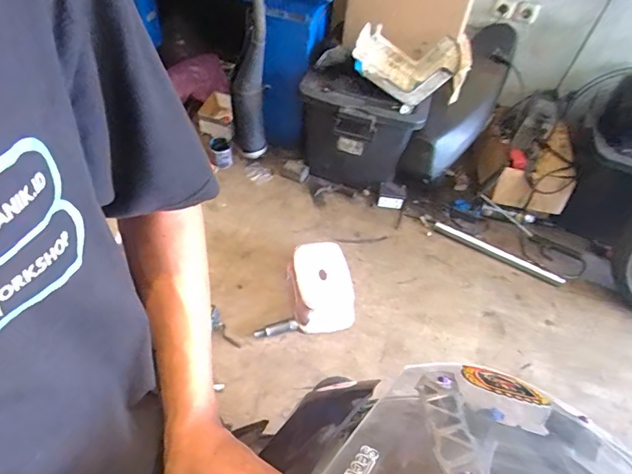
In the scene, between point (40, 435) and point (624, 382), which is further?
point (624, 382)

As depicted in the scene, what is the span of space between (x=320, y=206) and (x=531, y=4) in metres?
1.063

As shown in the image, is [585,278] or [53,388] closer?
[53,388]

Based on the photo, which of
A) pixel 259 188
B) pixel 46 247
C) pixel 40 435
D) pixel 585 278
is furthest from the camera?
pixel 259 188

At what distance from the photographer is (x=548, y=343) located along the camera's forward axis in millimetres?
1550

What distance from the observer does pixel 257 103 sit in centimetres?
189.9

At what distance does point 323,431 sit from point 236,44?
1.696 m

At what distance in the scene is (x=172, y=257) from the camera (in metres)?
0.360

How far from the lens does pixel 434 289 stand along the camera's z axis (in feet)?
5.186

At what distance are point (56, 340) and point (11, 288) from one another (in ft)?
0.170

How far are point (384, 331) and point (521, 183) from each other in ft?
2.661

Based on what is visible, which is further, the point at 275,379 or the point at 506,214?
the point at 506,214

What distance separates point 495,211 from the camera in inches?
70.11

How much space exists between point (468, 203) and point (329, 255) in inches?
27.00

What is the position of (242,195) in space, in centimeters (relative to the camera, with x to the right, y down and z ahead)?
(-32.2, -18.1, 186.7)

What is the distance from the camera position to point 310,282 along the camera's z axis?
145.1 centimetres

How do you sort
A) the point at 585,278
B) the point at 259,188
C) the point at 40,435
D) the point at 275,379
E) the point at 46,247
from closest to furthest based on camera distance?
the point at 46,247 < the point at 40,435 < the point at 275,379 < the point at 585,278 < the point at 259,188

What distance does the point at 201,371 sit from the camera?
34.6 centimetres

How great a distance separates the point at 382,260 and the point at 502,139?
70.9cm

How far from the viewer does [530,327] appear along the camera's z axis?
157.0cm

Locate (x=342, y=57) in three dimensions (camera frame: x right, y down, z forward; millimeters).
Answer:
(107, -729, 1732)

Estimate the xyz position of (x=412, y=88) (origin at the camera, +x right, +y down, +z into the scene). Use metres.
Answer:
(0.360, -0.553, 1.585)

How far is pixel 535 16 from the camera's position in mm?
1529
